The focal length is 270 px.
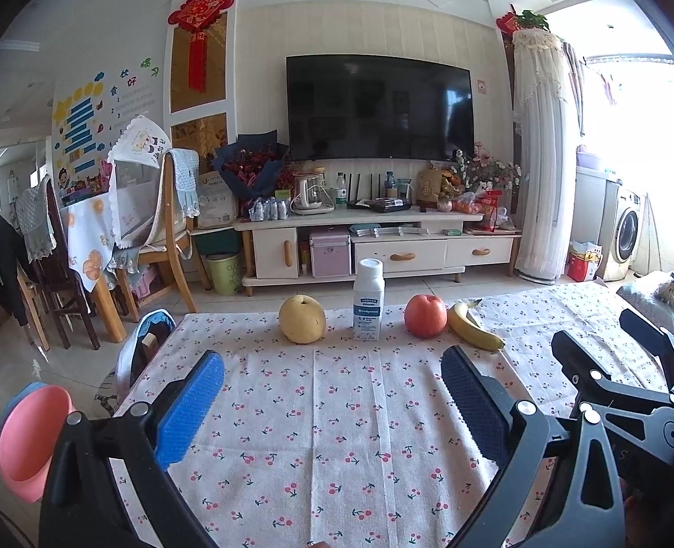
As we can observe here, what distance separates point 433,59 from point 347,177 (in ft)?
3.57

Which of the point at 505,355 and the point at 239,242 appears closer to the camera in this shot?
the point at 505,355

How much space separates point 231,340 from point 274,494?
30.8 cm

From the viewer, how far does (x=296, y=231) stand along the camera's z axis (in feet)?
4.70

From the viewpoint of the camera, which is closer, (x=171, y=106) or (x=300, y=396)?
(x=300, y=396)

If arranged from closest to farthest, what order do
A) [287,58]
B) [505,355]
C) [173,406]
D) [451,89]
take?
[173,406] → [505,355] → [287,58] → [451,89]

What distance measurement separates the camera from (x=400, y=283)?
1.63 meters

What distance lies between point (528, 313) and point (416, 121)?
1435 millimetres

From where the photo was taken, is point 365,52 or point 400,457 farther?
point 365,52

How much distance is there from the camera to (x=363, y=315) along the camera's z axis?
0.44 meters

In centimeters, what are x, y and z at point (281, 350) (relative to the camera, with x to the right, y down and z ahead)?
(-9.3, 12.9, 43.6)

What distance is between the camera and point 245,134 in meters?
1.46

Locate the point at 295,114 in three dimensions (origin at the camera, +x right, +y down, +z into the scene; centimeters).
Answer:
(-24.5, -95.3, 140.4)

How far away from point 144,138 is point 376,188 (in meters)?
1.40

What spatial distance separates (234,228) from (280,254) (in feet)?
0.99

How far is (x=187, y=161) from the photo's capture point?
1178mm

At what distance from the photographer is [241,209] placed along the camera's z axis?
1.46 meters

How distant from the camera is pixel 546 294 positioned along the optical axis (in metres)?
0.55

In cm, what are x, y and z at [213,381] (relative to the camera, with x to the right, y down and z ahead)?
(-5.0, 4.3, 9.5)

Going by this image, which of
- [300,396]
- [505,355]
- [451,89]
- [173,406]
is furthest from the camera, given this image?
[451,89]

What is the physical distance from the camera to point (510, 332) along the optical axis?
43.3 centimetres

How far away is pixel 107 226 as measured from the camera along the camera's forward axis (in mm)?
952

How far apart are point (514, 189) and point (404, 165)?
0.85 metres
